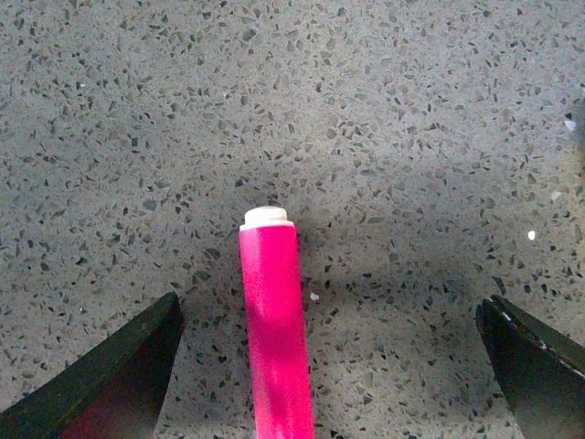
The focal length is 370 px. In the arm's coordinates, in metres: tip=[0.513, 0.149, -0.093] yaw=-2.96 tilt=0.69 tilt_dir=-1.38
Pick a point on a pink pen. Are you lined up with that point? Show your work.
Pink pen: pixel (269, 251)
Spot straight below the gripper: (320, 304)
Error right in the picture ≈ -0.015 m
Error up in the picture ≈ 0.014 m
Picture right, in the arm's axes = (cos(yaw), sin(yaw)) = (cos(-2.96), sin(-2.96)) = (-0.984, -0.181)
Picture up, in the arm's axes = (-sin(yaw), cos(yaw)) = (0.181, -0.984)
Move = error right × picture right + error up × picture up = -0.015 × (-0.984, -0.181) + 0.014 × (0.181, -0.984) = (0.017, -0.011) m
Target = tip + move = (0.513, 0.149) + (0.017, -0.011) = (0.530, 0.138) m
Length of the move = √(0.017² + (-0.011)²) = 0.02025 m
Lined up (within 0.02 m)? 0.02025 ≥ 0.02, so no
